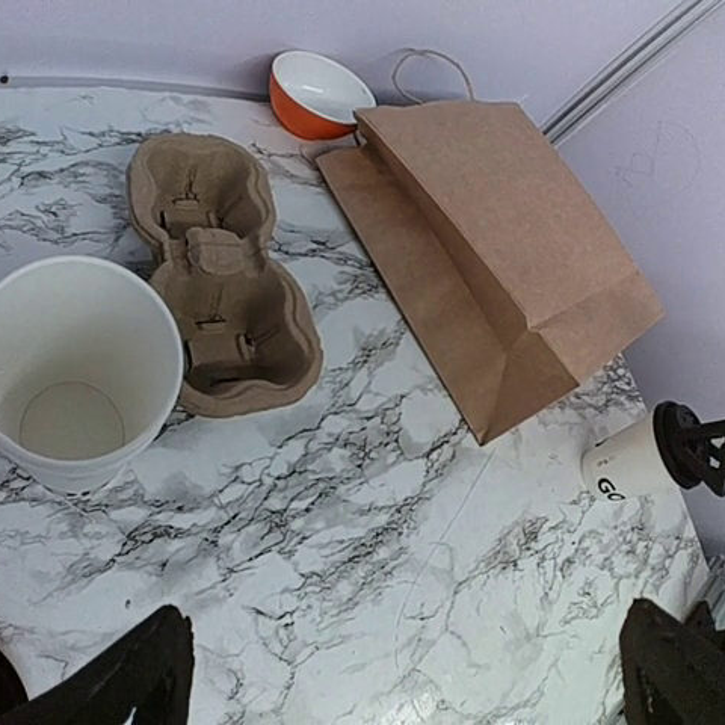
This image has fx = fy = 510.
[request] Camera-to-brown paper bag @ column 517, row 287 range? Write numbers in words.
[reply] thirty-eight centimetres
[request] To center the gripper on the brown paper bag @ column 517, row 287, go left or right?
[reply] right
